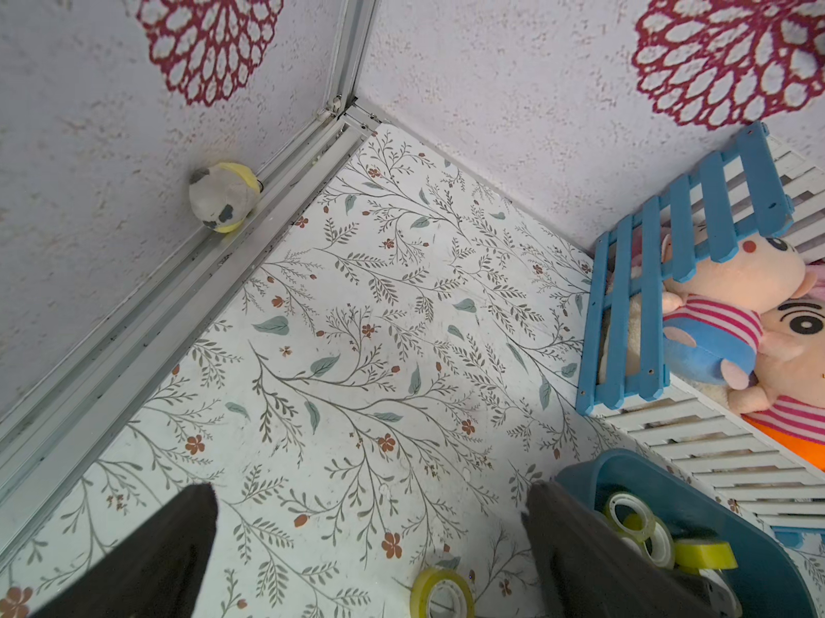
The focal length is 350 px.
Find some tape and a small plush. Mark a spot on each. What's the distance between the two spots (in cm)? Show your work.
Tape: pixel (419, 587), depth: about 27.3 cm
Small plush: pixel (224, 197), depth: about 34.6 cm
Difference in the image plane: about 36.1 cm
Depth difference = 34.6 - 27.3 = 7.3 cm
Total distance = sqrt(difference in the image plane^2 + depth difference^2) = sqrt(36.1^2 + 7.3^2) = 36.8 cm
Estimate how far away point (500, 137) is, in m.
0.499
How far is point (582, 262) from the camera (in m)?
0.517
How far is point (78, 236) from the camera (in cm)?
26.4
